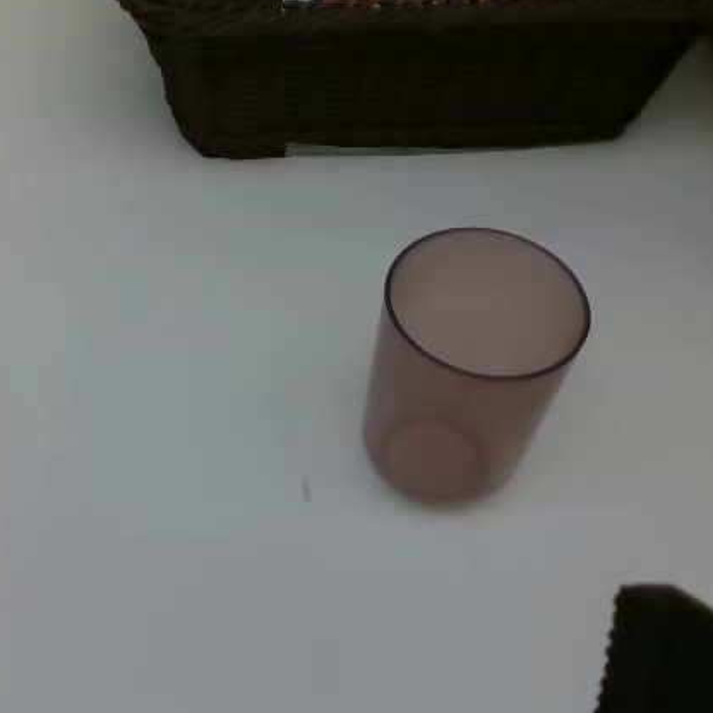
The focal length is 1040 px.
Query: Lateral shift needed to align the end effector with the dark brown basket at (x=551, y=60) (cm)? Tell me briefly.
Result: Close to 14.5 centimeters to the right.
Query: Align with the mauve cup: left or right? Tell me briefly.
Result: Right for the mauve cup.
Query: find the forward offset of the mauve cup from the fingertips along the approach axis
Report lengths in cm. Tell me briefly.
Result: The mauve cup is 26.3 centimeters ahead.
